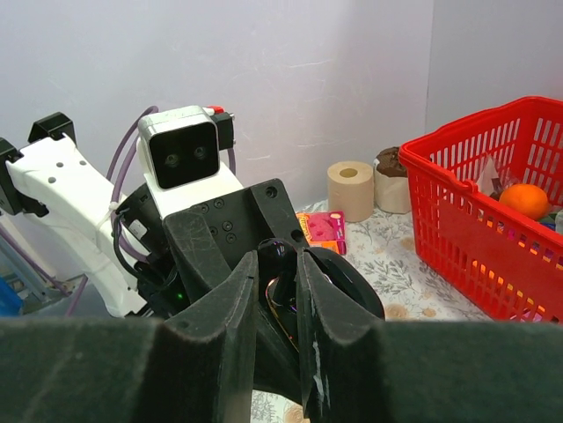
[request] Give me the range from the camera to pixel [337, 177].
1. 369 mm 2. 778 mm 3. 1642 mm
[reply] 2
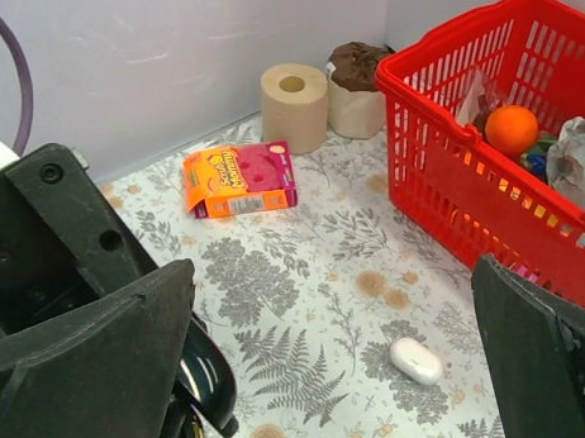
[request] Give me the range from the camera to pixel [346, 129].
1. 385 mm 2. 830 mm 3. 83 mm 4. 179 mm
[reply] 2
